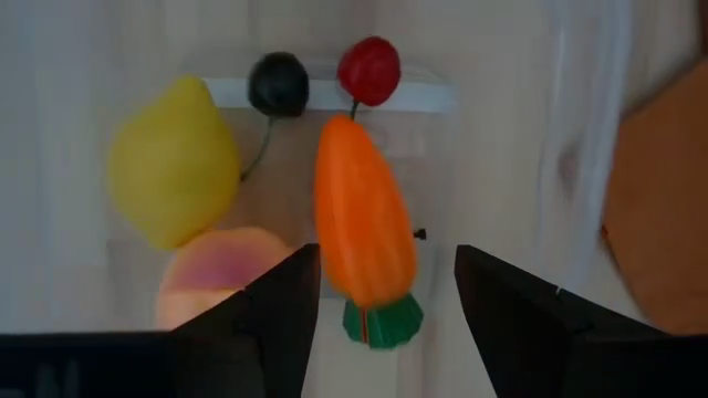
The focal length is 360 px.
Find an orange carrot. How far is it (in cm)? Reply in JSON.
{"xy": [361, 205], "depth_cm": 11.7}
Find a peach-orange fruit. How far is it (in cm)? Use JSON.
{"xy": [216, 271], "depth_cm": 11.9}
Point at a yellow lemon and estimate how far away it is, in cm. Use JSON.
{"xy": [172, 160], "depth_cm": 11.1}
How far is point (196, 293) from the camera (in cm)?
11.6
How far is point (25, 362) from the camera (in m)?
0.035
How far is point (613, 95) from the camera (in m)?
0.159
